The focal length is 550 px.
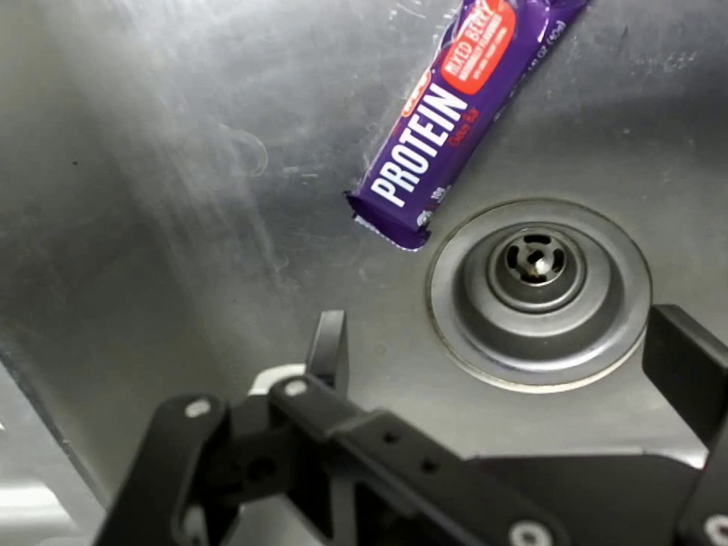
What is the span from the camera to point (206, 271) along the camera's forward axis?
30.9 centimetres

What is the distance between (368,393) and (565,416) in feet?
0.383

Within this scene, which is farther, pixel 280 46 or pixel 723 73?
pixel 280 46

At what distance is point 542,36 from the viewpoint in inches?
8.45

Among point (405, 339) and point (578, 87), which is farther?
point (405, 339)

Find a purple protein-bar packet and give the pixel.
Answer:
(432, 136)

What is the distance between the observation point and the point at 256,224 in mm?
300

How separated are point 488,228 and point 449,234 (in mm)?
20

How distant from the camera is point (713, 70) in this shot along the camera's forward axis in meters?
0.216

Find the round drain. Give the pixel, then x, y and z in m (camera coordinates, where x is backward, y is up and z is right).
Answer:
(538, 303), at (-0.317, -0.018, 0.101)

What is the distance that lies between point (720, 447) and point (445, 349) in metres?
0.235

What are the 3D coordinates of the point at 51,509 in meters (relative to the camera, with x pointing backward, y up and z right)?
(-0.453, -0.187, -0.247)

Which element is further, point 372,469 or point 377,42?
point 377,42

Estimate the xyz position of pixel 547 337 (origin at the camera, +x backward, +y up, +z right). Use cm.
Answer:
(-31.5, -3.7, 10.6)

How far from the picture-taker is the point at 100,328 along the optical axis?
248 mm

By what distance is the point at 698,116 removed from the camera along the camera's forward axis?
0.740 feet

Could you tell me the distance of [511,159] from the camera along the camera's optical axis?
0.833 ft

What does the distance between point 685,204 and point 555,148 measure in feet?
0.212

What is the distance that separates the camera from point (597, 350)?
0.300 meters
